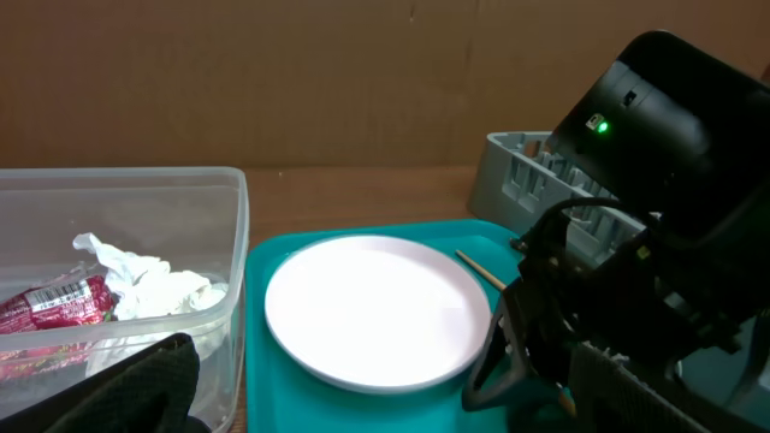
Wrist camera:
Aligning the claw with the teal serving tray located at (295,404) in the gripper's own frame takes 6.1 centimeters left and 15.6 centimeters down.
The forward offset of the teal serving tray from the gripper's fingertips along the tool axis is 10.9 centimeters.
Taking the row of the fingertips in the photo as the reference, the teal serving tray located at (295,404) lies below it.
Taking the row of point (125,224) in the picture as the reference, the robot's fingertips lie below it.
